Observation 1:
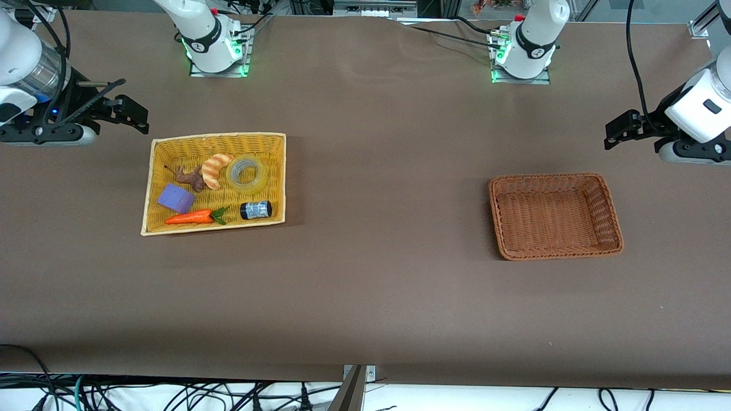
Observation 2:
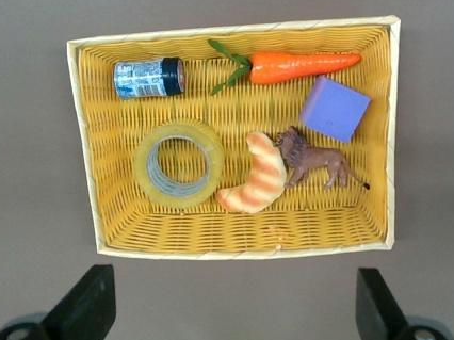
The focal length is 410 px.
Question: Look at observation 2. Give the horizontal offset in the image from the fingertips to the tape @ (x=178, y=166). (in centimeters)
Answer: left: 11

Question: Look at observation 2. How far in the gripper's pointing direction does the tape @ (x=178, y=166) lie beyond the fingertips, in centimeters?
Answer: 41

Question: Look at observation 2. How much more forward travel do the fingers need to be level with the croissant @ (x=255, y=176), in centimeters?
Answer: 38

